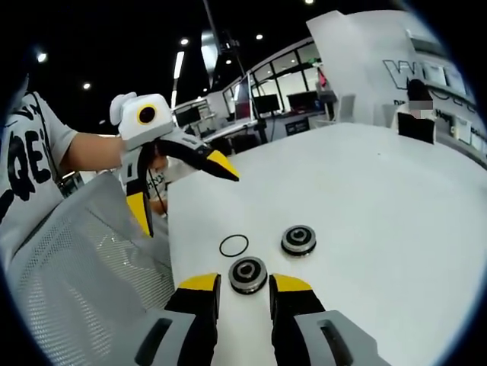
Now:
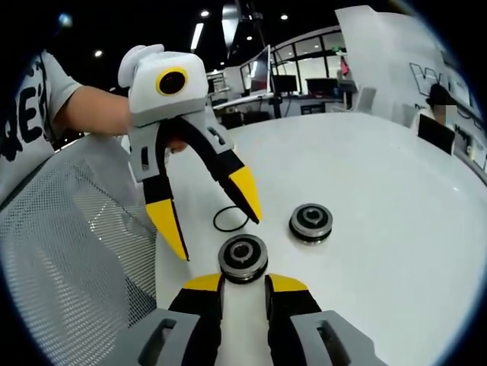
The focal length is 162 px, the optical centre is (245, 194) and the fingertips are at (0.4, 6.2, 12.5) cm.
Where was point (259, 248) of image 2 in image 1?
[259, 265]
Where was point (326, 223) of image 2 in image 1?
[310, 239]
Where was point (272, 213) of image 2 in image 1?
[266, 237]
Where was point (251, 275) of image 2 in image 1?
[255, 286]
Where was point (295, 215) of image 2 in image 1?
[285, 236]
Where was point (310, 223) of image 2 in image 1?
[297, 241]
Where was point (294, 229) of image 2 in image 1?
[285, 247]
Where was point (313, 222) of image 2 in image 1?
[299, 240]
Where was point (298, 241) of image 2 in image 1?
[290, 256]
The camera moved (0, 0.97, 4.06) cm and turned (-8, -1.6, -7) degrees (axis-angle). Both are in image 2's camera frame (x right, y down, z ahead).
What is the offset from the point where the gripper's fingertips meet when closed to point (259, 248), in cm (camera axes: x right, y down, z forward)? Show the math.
Same point in image 1: (259, 265)
Lens distortion: small
Corrected for the turn = (259, 265) rotated by (8, 1.6, 7) degrees = (256, 241)
Parallax in y = 241 - 248 = -7 px, too small to triangulate
Depth by eye ≈ 13.1 cm
Right of the camera = (x - centre x) * depth / focal length = (259 - 245) * 13.1 / 162 = 1.1 cm
Down from the camera = (y - centre y) * depth / focal length = (248 - 194) * 13.1 / 162 = 4.4 cm
Offset = (right, down, depth) - fingertips = (1.1, 4.4, 13.1) - (0.4, 6.2, 12.5) = (0.7, -1.8, 0.6) cm
Between the fingers? maybe
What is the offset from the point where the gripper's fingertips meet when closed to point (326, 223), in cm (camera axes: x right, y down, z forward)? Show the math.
Same point in image 1: (310, 239)
Lens distortion: too large to triangulate
Depth by eye ≈ 13.5 cm
Right of the camera ≈ 7.6 cm
Down from the camera ≈ 2.7 cm
Offset = (right, down, depth) - fingertips = (7.6, 2.7, 13.5) - (0.4, 6.2, 12.5) = (7.2, -3.5, 1.0) cm
Between the fingers? no
